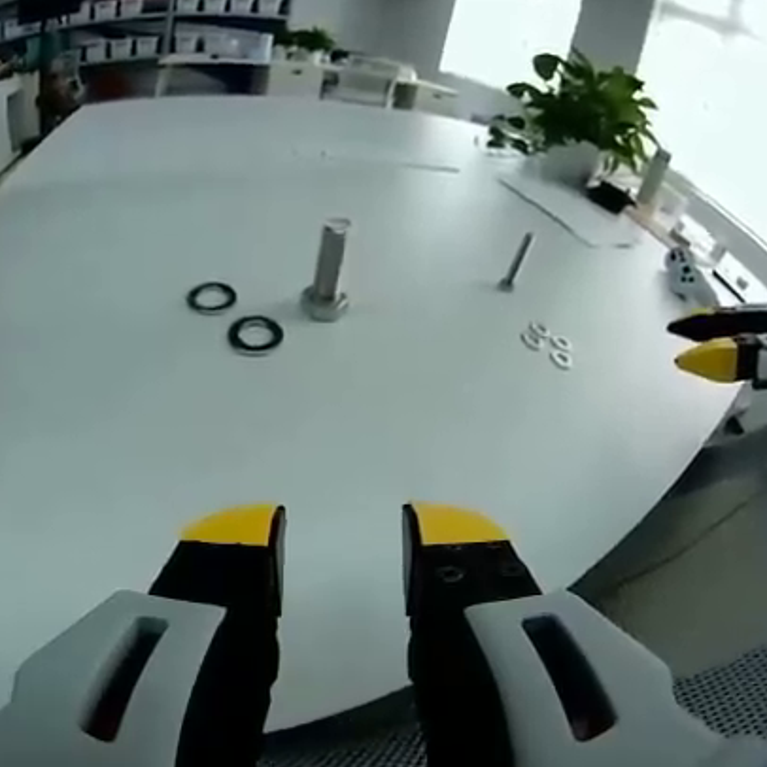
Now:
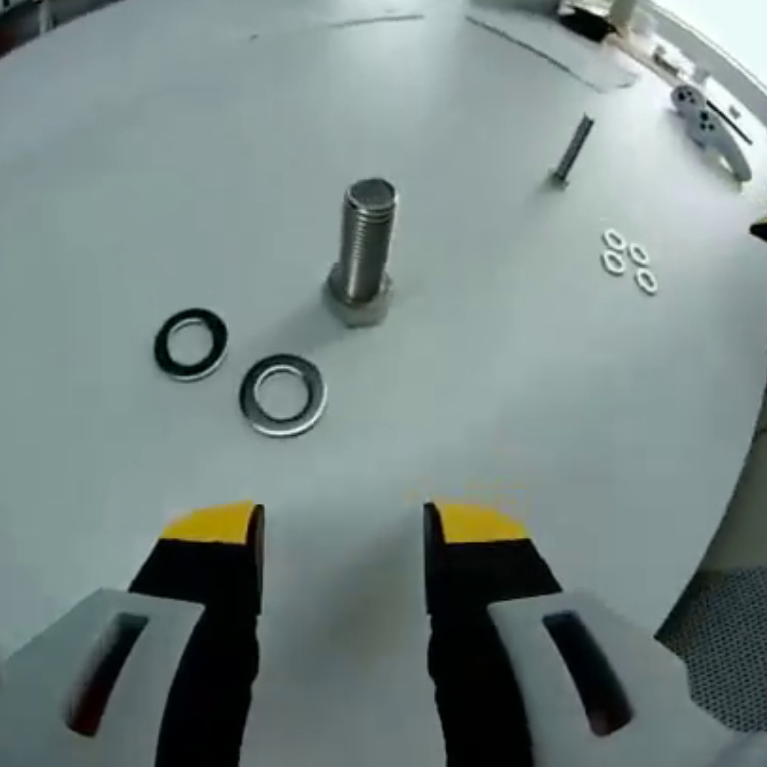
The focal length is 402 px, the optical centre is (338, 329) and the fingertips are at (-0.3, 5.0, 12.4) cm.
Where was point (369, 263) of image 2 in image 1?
[329, 271]
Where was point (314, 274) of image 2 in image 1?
[301, 285]
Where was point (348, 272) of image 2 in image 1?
[317, 279]
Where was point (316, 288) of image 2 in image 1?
[299, 291]
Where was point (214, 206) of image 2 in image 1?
[254, 241]
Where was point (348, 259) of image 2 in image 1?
[318, 270]
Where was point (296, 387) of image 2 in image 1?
[266, 334]
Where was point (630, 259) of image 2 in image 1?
[550, 343]
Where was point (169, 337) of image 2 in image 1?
[199, 292]
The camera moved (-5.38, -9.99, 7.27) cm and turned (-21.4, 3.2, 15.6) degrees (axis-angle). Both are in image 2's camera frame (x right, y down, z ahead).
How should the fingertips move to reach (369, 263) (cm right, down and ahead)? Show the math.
Same point in image 1: (329, 271)
Lens distortion: small
With the camera's turn undone = (329, 271) rotated by (21.4, -3.2, -15.6) degrees = (264, 111)
Shift in y = 111 - 263 = -152 px
Pixels from centre = 111 - 329 = -218 px
Depth = (focal length * move down - pixels from centre * move ahead) / shift = (402 * (-9.99) - (-218) * 7.27) / (-152) = (-4015.98 - (-1584.86)) / (-152) = -2431.12 / (-152) = 16.0 cm
Right of the camera = (x - centre x) * depth / focal length = (369 - 338) * 16.0 / 402 = 1.2 cm
Down from the camera = (y - centre y) * depth / focal length = (263 - 329) * 16.0 / 402 = -2.6 cm
Offset = (right, down, depth) - fingertips = (1.2, -2.6, 16.0) - (-0.3, 5.0, 12.4) = (1.5, -7.6, 3.6) cm
Between the fingers? no
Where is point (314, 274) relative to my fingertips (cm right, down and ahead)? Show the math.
Same point in image 1: (301, 285)
Lens distortion: small
With the camera's turn undone = (301, 285) rotated by (21.4, -3.2, -15.6) degrees = (239, 137)
Shift in y = 137 - 274 = -137 px
Pixels from centre = 137 - 329 = -192 px
Depth = (focal length * move down - pixels from centre * move ahead) / shift = (402 * (-9.99) - (-192) * 7.27) / (-137) = (-4015.98 - (-1395.84)) / (-137) = -2620.14 / (-137) = 19.1 cm
Right of the camera = (x - centre x) * depth / focal length = (314 - 338) * 19.1 / 402 = -1.1 cm
Down from the camera = (y - centre y) * depth / focal length = (274 - 329) * 19.1 / 402 = -2.6 cm
Offset = (right, down, depth) - fingertips = (-1.1, -2.6, 19.1) - (-0.3, 5.0, 12.4) = (-0.8, -7.6, 6.7) cm
Between the fingers? no
